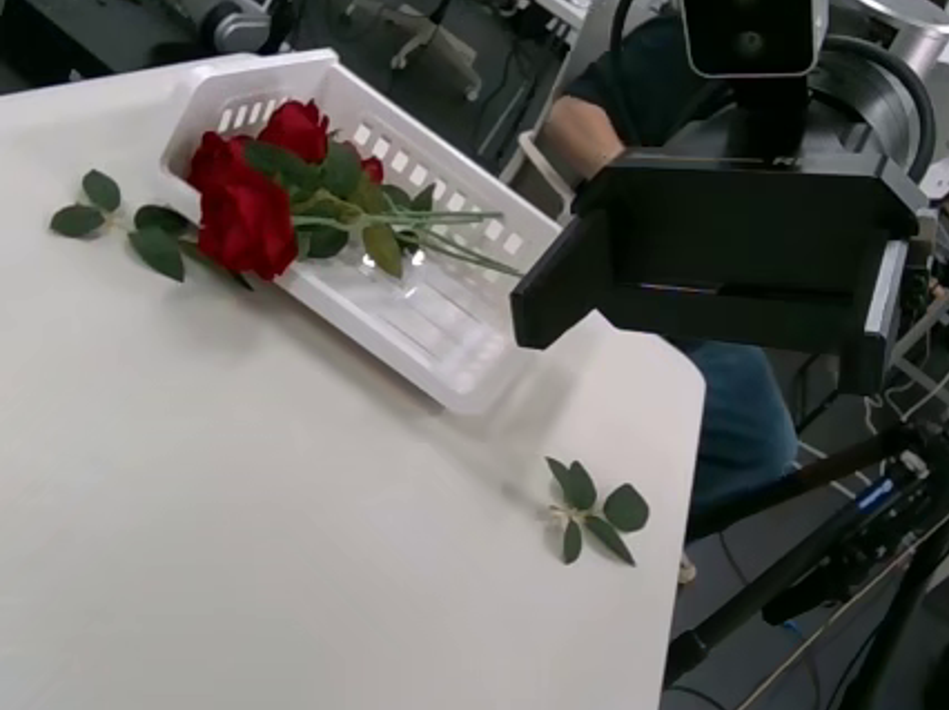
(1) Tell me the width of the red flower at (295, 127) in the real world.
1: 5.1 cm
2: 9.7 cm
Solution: 1
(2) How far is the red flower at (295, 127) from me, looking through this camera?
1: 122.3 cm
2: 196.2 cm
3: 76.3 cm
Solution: 3
